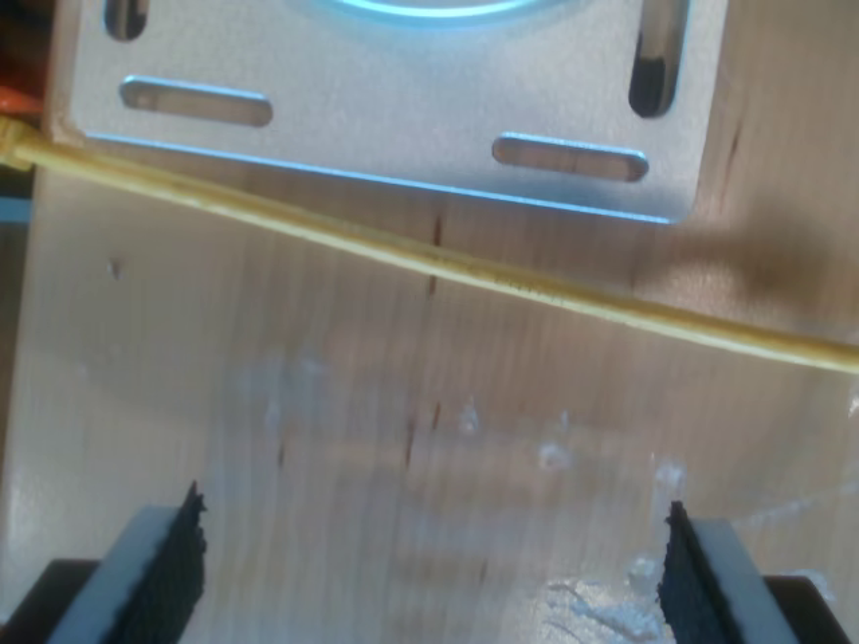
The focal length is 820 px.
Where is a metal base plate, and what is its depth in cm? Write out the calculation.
Position in the image: (385, 90)
Endpoints: (69, 110), (709, 110)
Apparent span = 709 - 69 = 640 px
Real span: about 12.5 cm
Distance from the camera = focal length * real span / apparent span = 820 * 12.5 / 640 = 16.0 cm
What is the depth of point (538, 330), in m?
0.168
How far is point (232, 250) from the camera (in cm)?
16.7
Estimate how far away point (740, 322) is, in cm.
16.8
